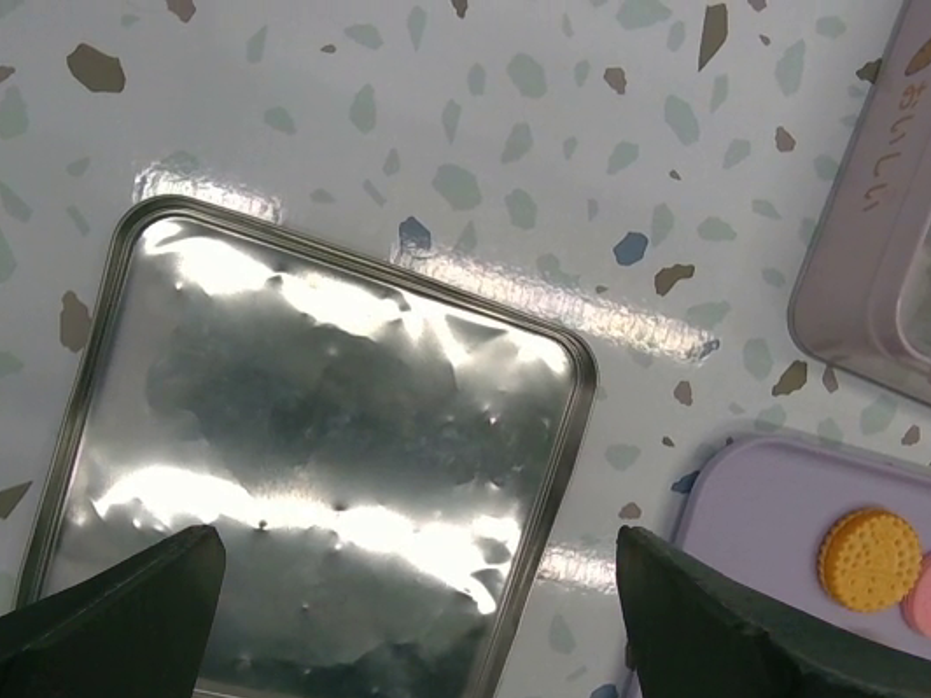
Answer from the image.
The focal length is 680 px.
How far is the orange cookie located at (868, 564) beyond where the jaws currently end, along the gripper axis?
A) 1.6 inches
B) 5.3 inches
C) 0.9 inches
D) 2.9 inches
D
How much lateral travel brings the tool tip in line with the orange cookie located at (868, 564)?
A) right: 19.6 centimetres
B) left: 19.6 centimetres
A
